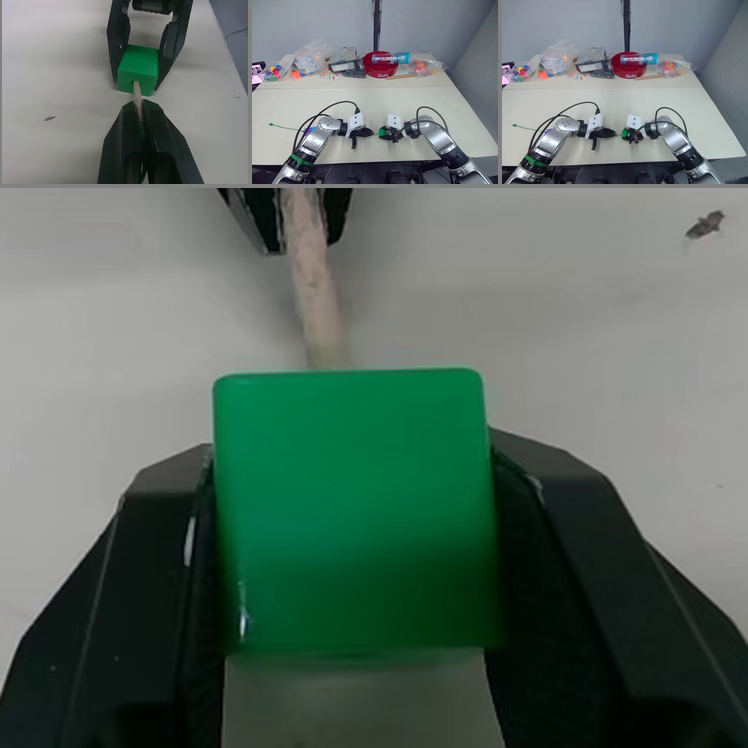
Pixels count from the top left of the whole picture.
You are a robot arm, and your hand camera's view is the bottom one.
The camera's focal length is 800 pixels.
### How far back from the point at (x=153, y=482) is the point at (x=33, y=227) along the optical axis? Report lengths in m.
0.035 metres

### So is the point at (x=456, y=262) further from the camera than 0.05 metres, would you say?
Yes

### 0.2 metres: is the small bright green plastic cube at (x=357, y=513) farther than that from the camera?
No

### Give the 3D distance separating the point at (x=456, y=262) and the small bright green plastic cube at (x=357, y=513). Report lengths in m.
0.054 metres

